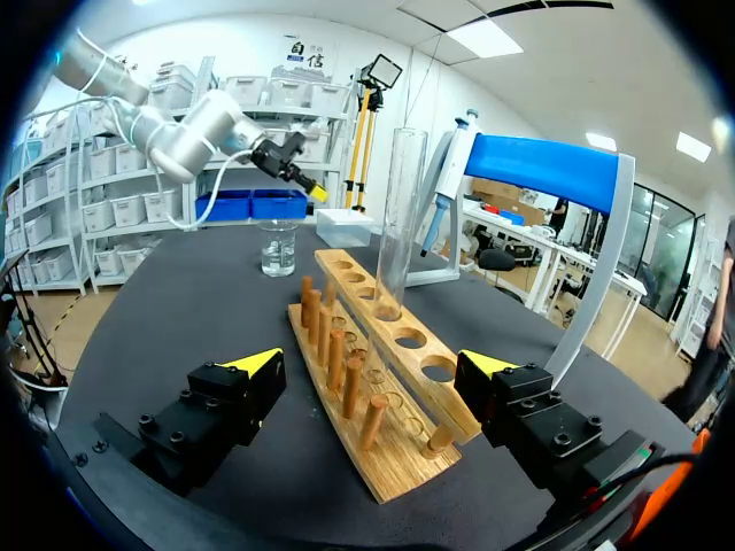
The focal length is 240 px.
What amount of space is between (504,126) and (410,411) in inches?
170.41

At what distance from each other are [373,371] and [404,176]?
148 mm

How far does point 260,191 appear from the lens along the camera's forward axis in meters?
1.947

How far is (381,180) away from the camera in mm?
2532

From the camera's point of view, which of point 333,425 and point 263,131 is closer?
point 333,425

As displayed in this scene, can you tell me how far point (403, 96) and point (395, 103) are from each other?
15.1 cm

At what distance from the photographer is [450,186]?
0.297 metres

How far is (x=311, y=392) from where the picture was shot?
0.627 feet

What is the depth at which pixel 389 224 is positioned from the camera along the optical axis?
0.490 feet

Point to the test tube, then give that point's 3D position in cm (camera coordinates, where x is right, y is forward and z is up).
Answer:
(401, 218), at (1.8, 14.5, 3.0)

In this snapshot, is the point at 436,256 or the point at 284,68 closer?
the point at 436,256

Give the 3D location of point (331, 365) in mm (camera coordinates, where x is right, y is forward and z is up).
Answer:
(-31, 172, -74)

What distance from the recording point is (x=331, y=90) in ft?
4.721

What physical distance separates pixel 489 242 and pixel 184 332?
3.288m

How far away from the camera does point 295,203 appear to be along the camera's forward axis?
1641mm

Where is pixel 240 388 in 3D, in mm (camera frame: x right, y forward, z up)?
(-45, 67, -41)

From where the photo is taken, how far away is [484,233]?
9.965 ft

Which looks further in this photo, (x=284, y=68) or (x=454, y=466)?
(x=284, y=68)
